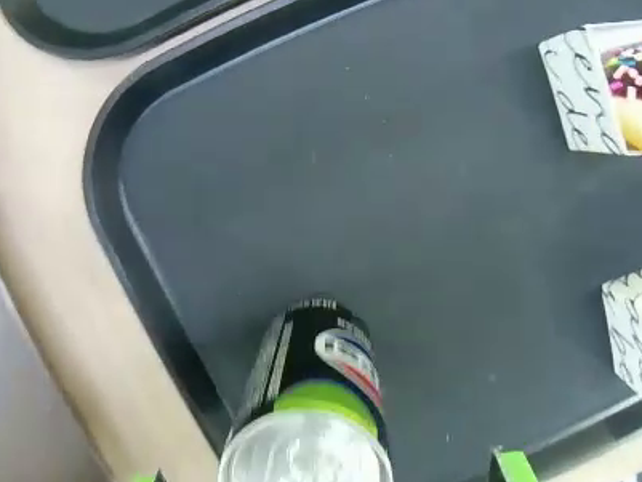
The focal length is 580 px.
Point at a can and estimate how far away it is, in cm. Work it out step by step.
Location: (306, 474)
Edges: (234, 421), (383, 421)
Size in pixels = 383 − 234 = 149 px
Real size ≈ 4.6 cm
Distance = focal length × real size ÷ size in pixels = 580 × 4.6 ÷ 149 = 17.9 cm
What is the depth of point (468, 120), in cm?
24.4
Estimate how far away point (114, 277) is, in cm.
26.6
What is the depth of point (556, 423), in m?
0.295
